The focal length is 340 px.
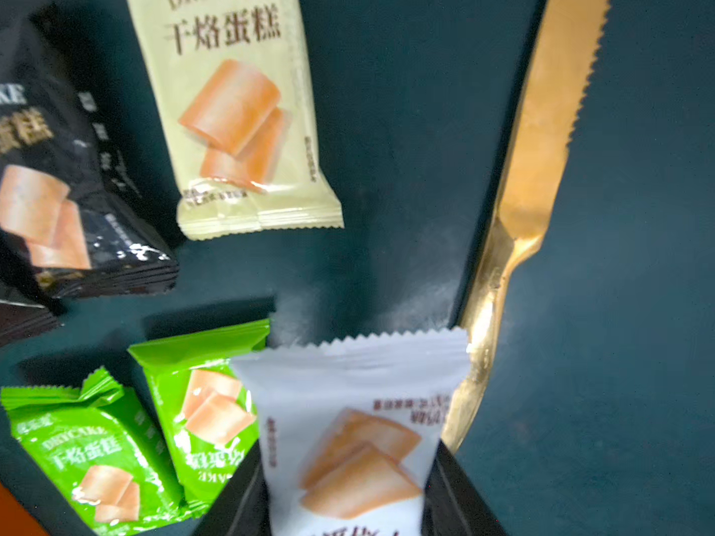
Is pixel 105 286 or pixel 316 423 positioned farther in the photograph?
pixel 105 286

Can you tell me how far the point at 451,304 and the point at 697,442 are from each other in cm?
13.2

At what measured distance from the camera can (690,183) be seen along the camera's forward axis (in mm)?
124

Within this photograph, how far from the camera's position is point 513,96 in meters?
0.112

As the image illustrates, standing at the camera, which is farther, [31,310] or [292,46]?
[31,310]

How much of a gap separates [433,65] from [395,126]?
0.065 ft

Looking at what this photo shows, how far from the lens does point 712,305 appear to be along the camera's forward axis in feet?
0.455

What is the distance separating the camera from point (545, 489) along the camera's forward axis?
0.165 metres

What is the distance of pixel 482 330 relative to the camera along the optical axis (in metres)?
0.129

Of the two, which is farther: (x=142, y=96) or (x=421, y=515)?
(x=142, y=96)

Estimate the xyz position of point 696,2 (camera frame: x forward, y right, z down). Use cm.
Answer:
(10.7, 9.9, -7.3)

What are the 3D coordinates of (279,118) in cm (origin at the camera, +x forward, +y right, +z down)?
(9.5, -2.3, -4.0)

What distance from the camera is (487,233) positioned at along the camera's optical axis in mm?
123

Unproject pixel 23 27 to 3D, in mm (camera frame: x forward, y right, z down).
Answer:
(82, -87, -58)

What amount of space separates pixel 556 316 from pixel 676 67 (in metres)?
0.083

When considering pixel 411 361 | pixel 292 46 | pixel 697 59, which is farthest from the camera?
pixel 697 59

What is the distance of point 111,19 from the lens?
9.8cm

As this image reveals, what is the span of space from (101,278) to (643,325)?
202 millimetres

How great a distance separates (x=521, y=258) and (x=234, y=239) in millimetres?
102

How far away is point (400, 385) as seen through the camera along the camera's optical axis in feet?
0.226

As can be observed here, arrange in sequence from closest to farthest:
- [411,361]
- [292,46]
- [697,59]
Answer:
[411,361], [292,46], [697,59]

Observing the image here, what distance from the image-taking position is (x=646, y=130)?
0.386ft

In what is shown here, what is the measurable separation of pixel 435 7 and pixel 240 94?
63 mm
